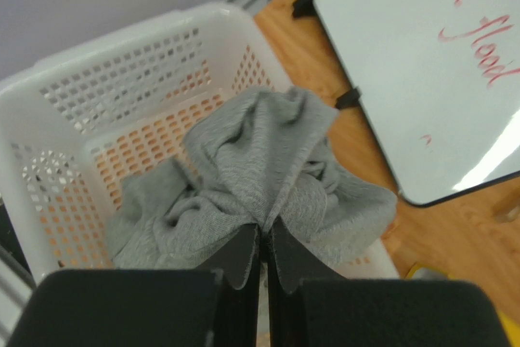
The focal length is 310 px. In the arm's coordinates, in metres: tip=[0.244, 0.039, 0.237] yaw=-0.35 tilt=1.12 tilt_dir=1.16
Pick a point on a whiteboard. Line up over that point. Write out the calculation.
Whiteboard: pixel (446, 86)
Spot straight below the gripper: (243, 239)
Error right in the picture ~ 0.222 m
Error up in the picture ~ 0.170 m
Picture right, in the arm's axes = (cos(yaw), sin(yaw)) = (cos(-0.35), sin(-0.35)) = (0.939, -0.343)
Picture up, in the arm's axes = (-sin(yaw), cos(yaw)) = (0.343, 0.939)
Move = error right * picture right + error up * picture up = 0.222 * (0.939, -0.343) + 0.170 * (0.343, 0.939) = (0.267, 0.083) m
New position = tip + move = (0.244, 0.039) + (0.267, 0.083) = (0.511, 0.122) m
Length of the move = sqrt(0.267**2 + 0.083**2) = 0.280 m
Lined up already (within 0.02 m)? 0.280 >= 0.02, so no
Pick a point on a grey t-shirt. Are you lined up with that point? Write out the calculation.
Grey t-shirt: pixel (266, 166)
Spot straight below the gripper: (243, 239)
Error right in the picture ~ -0.002 m
Error up in the picture ~ 0.021 m
Picture right, in the arm's axes = (cos(yaw), sin(yaw)) = (cos(-0.35), sin(-0.35)) = (0.939, -0.343)
Picture up, in the arm's axes = (-sin(yaw), cos(yaw)) = (0.343, 0.939)
Move = error right * picture right + error up * picture up = -0.002 * (0.939, -0.343) + 0.021 * (0.343, 0.939) = (0.005, 0.020) m
New position = tip + move = (0.244, 0.039) + (0.005, 0.020) = (0.249, 0.059) m
Length of the move = sqrt(0.005**2 + 0.020**2) = 0.021 m
Lined up (within 0.02 m)? 0.021 >= 0.02, so no
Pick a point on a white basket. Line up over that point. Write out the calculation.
White basket: pixel (12, 123)
Spot straight below the gripper: (243, 239)
Error right in the picture ~ -0.215 m
Error up in the picture ~ 0.094 m
Picture right, in the arm's axes = (cos(yaw), sin(yaw)) = (cos(-0.35), sin(-0.35)) = (0.939, -0.343)
Picture up, in the arm's axes = (-sin(yaw), cos(yaw)) = (0.343, 0.939)
Move = error right * picture right + error up * picture up = -0.215 * (0.939, -0.343) + 0.094 * (0.343, 0.939) = (-0.170, 0.162) m
New position = tip + move = (0.244, 0.039) + (-0.170, 0.162) = (0.074, 0.201) m
Length of the move = sqrt((-0.170)**2 + 0.162**2) = 0.235 m
Lined up already (within 0.02 m)? 0.235 >= 0.02, so no
